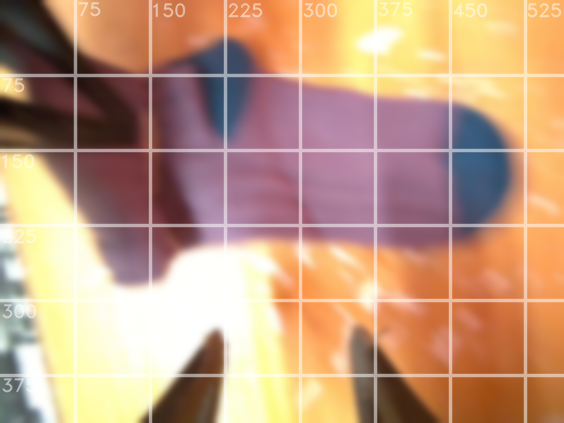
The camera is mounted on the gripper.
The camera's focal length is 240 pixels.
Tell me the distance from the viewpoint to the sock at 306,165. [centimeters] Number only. 13.5
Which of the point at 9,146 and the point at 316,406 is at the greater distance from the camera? point at 316,406
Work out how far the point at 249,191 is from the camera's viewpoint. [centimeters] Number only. 13.1
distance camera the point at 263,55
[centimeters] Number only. 13.6
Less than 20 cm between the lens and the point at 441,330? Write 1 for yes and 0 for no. 1
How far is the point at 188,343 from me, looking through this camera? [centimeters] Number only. 14.5
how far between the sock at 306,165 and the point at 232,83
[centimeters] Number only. 5.9
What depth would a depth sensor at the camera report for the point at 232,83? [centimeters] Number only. 13.0
